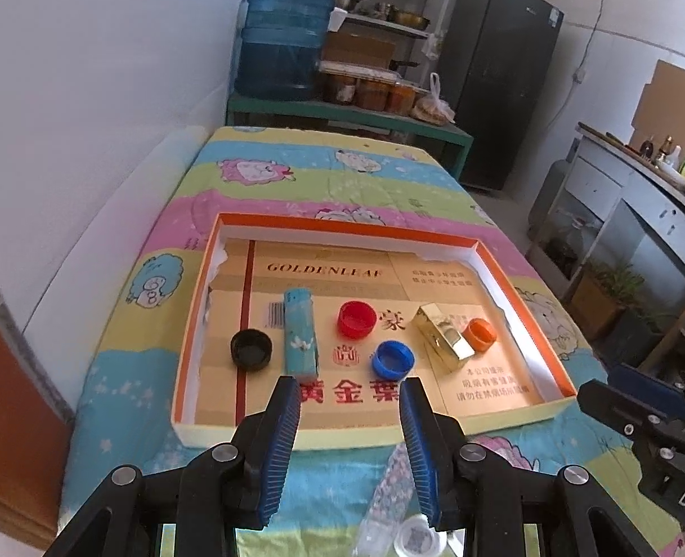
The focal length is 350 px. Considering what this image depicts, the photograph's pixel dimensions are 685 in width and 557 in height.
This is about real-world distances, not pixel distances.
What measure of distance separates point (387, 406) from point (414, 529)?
92mm

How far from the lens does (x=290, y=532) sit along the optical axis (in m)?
0.153

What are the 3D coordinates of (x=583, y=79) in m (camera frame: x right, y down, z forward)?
(1.523, -1.307, 1.556)

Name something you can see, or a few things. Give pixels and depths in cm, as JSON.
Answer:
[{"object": "orange-rimmed box lid", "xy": [359, 226], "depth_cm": 36.6}, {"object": "white cap", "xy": [418, 539], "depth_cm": 15.6}]

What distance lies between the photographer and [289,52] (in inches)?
34.74

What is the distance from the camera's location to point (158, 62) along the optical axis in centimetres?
28.6

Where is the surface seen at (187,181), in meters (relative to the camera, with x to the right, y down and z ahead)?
(-0.223, -0.141, 0.452)

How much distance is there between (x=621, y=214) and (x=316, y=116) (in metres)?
1.229

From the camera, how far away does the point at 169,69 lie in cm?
32.8

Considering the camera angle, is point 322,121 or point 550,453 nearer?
point 550,453

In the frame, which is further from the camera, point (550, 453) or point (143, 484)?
point (550, 453)

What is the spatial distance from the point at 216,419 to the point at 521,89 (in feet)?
7.833

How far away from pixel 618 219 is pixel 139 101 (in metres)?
1.552

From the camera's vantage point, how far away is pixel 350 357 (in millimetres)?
260

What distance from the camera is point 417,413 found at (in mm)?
96

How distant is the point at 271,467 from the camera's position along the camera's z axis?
75mm

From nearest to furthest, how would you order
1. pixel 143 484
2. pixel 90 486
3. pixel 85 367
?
pixel 143 484, pixel 90 486, pixel 85 367

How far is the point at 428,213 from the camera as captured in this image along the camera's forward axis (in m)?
0.502
